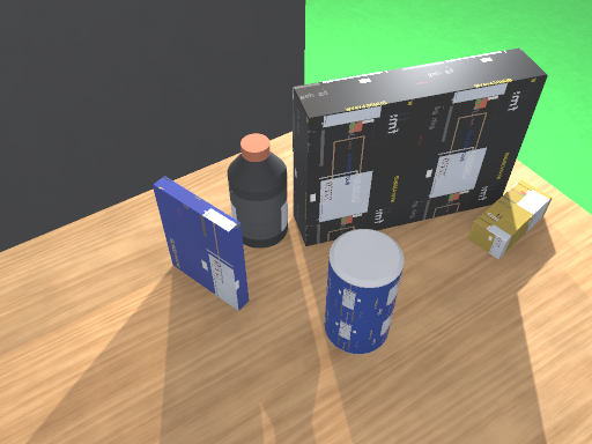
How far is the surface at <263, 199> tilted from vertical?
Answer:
0°
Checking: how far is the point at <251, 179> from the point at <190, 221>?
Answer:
8.4cm
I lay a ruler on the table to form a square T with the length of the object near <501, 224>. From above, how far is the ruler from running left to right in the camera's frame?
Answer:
46°
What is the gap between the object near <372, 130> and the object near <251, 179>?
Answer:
1.0cm
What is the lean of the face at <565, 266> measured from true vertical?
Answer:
90°
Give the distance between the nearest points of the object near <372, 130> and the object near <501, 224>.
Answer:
0.7cm
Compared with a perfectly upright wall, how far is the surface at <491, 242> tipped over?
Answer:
0°
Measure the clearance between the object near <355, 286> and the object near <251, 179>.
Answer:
10.8cm
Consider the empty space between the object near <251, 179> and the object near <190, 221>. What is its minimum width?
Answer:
5.6cm
